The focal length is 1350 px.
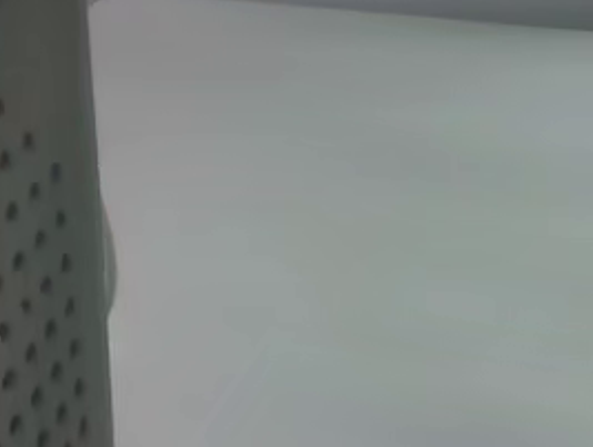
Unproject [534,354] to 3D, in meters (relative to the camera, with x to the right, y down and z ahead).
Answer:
(0.078, 0.043, 0.440)

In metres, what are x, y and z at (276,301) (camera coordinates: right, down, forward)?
(-0.007, 0.027, 0.478)

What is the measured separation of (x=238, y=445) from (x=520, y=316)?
0.12 meters

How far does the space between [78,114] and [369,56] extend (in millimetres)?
458

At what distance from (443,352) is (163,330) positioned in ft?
0.31

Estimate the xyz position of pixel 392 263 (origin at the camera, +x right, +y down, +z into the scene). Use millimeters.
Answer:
(35, 15, 503)

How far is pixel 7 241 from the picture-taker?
9.95 inches

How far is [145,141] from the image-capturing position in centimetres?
62.0

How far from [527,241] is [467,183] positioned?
0.06 metres

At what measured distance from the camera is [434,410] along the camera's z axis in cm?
41.2

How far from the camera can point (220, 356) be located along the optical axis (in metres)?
0.44

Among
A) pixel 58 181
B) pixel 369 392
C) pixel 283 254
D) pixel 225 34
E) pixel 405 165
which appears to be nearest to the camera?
pixel 58 181

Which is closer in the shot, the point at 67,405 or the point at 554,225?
the point at 67,405

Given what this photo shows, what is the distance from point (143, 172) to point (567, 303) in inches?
8.05

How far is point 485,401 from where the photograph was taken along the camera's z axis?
1.363 feet

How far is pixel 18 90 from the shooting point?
0.25m

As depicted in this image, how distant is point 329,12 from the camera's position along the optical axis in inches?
31.60

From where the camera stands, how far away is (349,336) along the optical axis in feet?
1.49

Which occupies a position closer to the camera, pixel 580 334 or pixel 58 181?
pixel 58 181

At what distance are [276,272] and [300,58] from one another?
248 mm

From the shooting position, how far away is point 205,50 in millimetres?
738

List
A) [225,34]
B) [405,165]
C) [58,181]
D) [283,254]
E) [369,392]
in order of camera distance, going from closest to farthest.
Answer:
1. [58,181]
2. [369,392]
3. [283,254]
4. [405,165]
5. [225,34]
